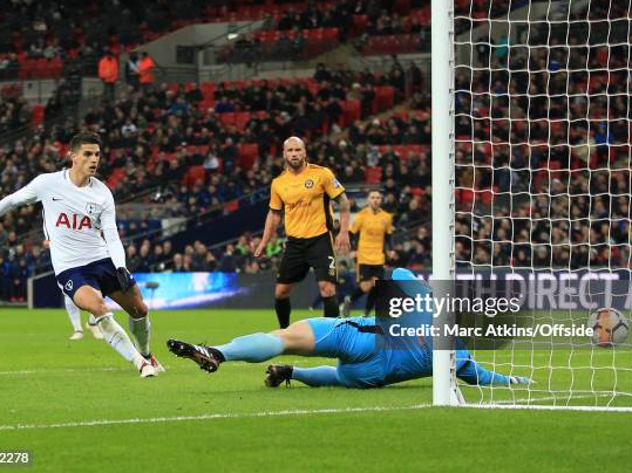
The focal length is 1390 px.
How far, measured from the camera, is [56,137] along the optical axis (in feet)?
130

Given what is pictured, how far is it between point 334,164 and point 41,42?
15.5 m

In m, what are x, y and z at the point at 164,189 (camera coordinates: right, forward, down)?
(-3.92, 35.92, -1.23)

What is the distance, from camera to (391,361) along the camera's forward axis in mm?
9909

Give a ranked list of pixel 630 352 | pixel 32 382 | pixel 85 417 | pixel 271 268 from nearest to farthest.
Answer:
pixel 85 417 < pixel 32 382 < pixel 630 352 < pixel 271 268

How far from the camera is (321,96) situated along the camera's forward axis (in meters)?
37.2

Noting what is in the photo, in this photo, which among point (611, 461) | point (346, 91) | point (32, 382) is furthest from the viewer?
point (346, 91)

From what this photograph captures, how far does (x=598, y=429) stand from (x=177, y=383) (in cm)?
423

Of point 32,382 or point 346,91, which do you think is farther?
point 346,91

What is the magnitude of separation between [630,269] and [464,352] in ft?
22.6

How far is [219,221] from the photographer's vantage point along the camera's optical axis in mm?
33710

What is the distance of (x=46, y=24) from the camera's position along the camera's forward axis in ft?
151

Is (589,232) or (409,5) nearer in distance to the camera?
(589,232)

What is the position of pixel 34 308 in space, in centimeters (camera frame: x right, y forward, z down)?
(-672, 3304, 172)

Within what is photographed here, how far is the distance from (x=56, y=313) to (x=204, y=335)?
10.8 m

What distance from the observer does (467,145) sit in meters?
29.3

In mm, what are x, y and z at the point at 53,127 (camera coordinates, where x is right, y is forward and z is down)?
(-7692, 40531, -3211)

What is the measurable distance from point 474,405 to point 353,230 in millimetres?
13765

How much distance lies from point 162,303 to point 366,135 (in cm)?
700

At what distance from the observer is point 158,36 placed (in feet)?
142

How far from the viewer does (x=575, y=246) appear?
15.9m

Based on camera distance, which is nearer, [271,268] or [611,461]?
[611,461]

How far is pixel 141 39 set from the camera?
43.8m
